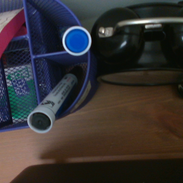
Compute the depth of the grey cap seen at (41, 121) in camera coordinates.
5.9 inches.
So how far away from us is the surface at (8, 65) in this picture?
9.7 inches.
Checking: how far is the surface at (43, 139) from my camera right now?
11.2 inches.
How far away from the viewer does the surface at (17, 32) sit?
7.4 inches.
